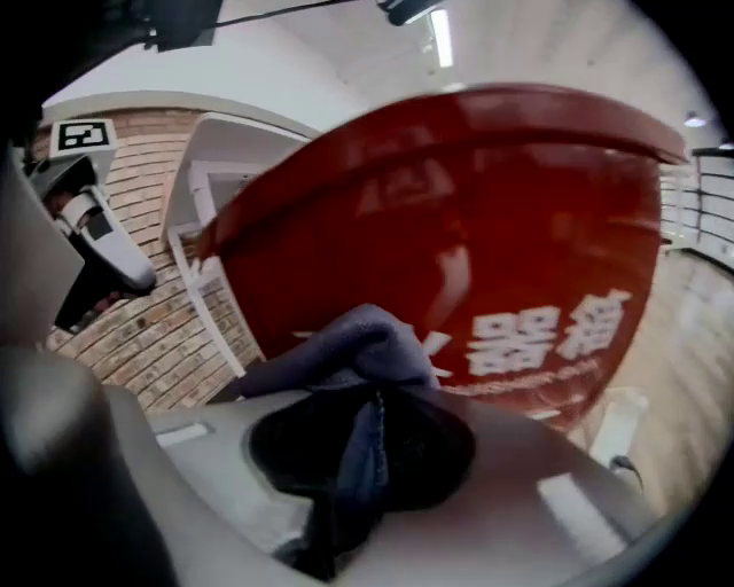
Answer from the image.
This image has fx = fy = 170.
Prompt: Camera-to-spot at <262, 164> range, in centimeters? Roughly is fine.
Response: 31 centimetres

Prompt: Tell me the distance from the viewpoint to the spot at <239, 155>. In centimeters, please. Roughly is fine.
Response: 24 centimetres

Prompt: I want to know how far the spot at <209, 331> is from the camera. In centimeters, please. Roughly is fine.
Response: 49 centimetres

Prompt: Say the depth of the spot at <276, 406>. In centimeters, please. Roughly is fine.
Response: 6 centimetres

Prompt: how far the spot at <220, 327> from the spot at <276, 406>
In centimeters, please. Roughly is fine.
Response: 83 centimetres

